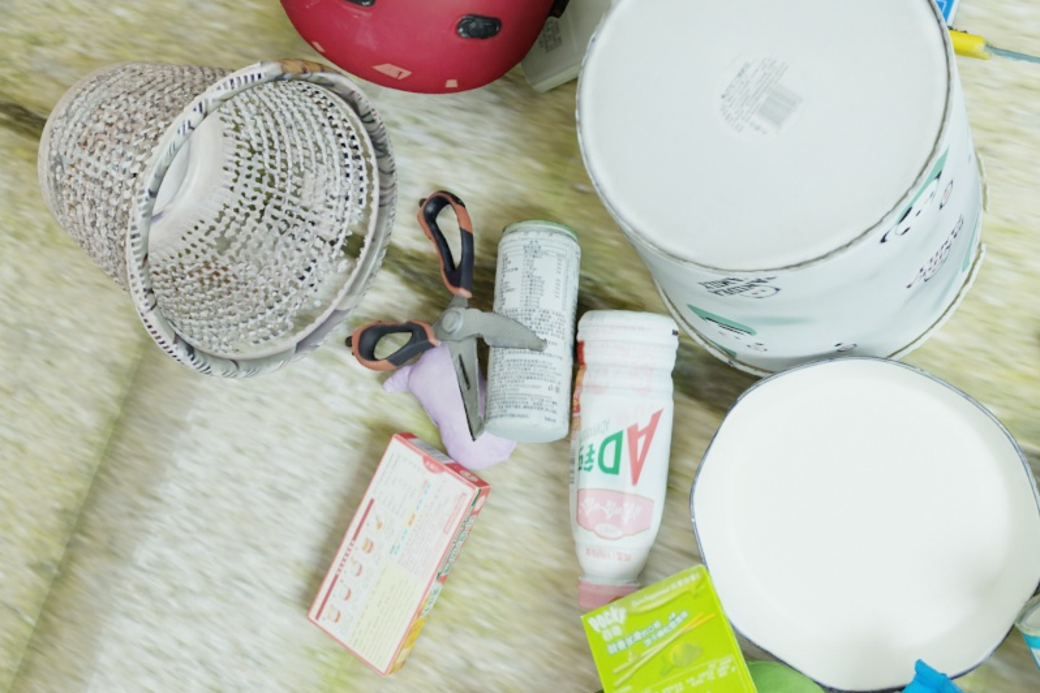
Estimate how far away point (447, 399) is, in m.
0.836
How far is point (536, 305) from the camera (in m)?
0.792
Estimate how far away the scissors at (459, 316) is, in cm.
83.7
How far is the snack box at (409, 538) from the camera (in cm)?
84.9
